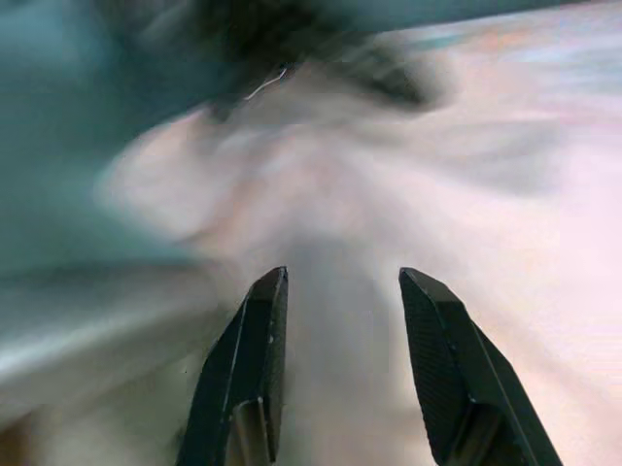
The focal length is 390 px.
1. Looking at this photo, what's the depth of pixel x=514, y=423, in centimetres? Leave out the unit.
6.5
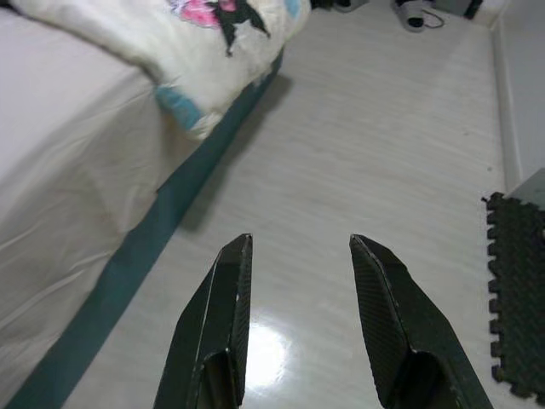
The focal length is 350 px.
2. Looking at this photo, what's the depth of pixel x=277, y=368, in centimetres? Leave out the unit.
74.7
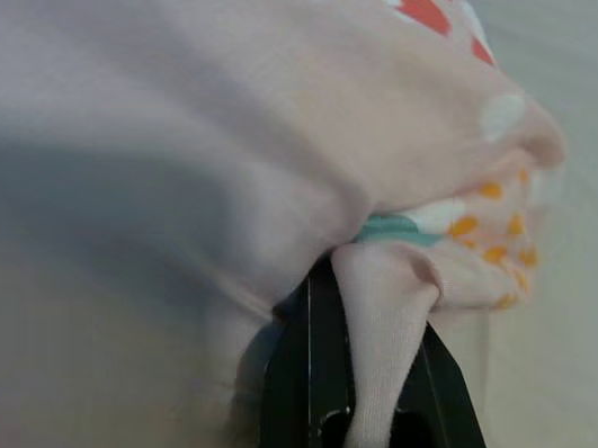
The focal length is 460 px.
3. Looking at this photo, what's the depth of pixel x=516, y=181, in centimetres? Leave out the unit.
12.0
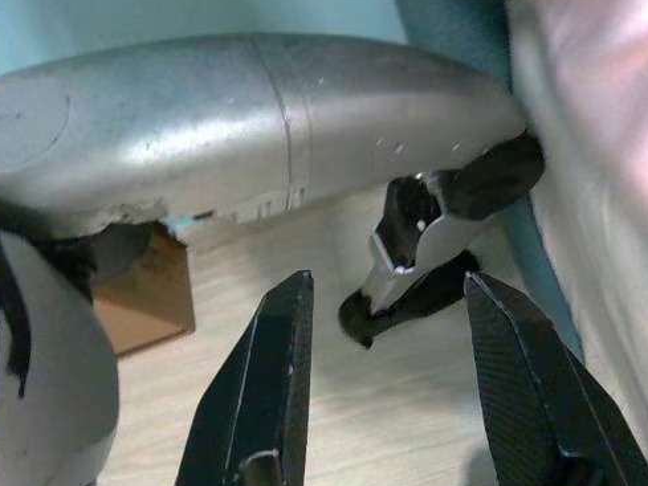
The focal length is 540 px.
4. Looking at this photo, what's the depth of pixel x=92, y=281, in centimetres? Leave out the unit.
27.4
